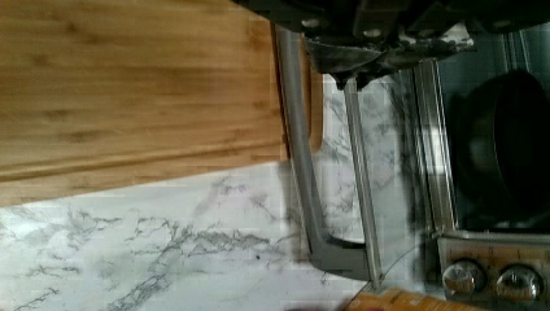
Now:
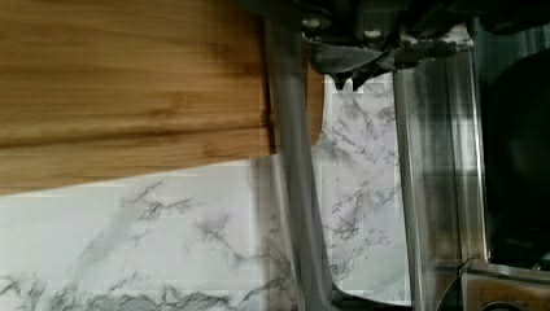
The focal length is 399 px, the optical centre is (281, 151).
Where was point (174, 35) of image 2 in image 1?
[234, 100]
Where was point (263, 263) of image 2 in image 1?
[288, 222]
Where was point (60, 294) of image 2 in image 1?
[185, 228]
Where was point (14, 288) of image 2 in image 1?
[167, 223]
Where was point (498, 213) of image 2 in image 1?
[472, 196]
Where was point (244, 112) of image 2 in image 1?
[273, 136]
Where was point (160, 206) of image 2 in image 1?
[230, 188]
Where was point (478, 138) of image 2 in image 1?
[444, 144]
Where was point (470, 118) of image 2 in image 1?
[438, 129]
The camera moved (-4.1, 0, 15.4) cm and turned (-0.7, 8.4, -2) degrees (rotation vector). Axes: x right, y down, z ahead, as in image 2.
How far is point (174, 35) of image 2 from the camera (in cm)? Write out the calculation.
In image 1: (234, 100)
Lens distortion: small
With the camera's turn undone = (234, 100) rotated by (0.7, -8.4, 2) degrees = (175, 91)
Parallax in y = 91 - 35 = 56 px
Pixels from centre = 91 - 151 = -60 px
Depth = (focal length · move down - pixels from centre · move ahead) / parallax = (399 · 0 - (-60) · 15.4) / 56 = (0 - (-924)) / 56 = 924 / 56 = 16.5 cm
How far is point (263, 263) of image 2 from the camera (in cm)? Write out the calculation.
In image 1: (288, 222)
Lens distortion: small
With the camera's turn undone = (288, 222) rotated by (0.7, -8.4, 2) degrees = (227, 217)
Parallax in y = 217 - 263 = -46 px
Pixels from centre = 217 - 151 = 66 px
Depth = (focal length · move down - pixels from centre · move ahead) / parallax = (399 · 0 - 66 · 15.4) / (-46) = (0 - 1016.4) / (-46) = -1016.4 / (-46) = 22.1 cm
